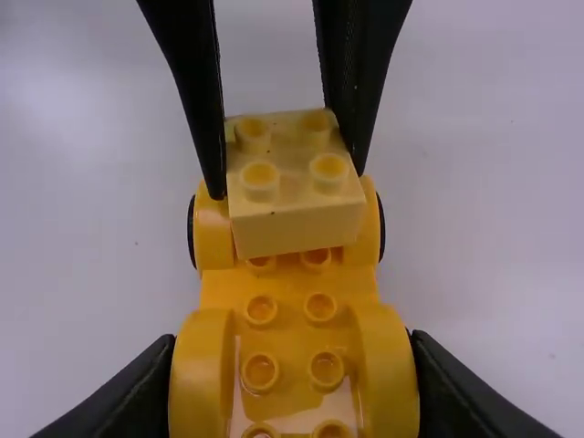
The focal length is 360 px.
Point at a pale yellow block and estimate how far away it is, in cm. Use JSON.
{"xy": [297, 200], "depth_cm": 8.8}
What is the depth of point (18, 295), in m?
0.123
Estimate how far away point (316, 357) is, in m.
0.091
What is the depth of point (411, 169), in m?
0.159
